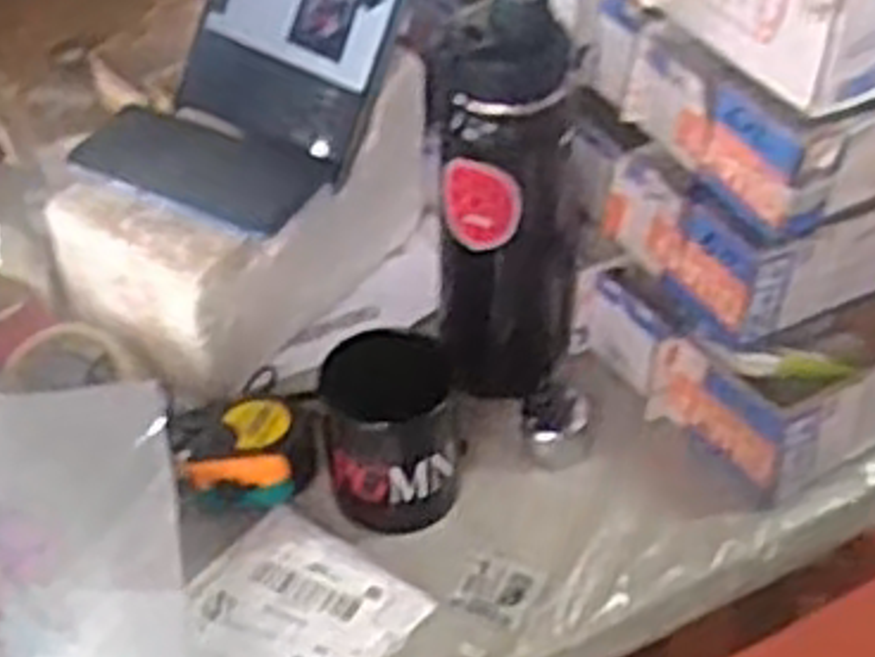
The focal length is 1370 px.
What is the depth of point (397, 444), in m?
0.796
